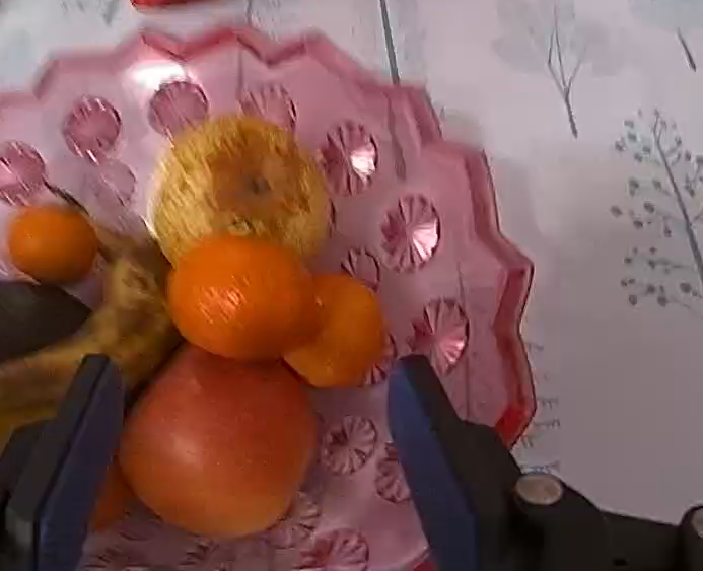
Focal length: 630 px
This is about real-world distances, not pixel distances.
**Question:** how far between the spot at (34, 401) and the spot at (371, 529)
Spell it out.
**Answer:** One hundred twelve millimetres.

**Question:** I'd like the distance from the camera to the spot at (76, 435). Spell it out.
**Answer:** Eighty-nine millimetres.

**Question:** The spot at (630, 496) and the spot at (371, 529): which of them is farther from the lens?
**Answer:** The spot at (630, 496).

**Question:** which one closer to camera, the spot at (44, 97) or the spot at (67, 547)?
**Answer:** The spot at (67, 547).

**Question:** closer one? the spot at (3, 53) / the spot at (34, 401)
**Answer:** The spot at (34, 401).

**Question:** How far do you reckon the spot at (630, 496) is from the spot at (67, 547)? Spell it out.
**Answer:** Two hundred twenty millimetres.

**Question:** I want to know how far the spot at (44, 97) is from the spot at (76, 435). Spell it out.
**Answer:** Two hundred twenty-six millimetres.

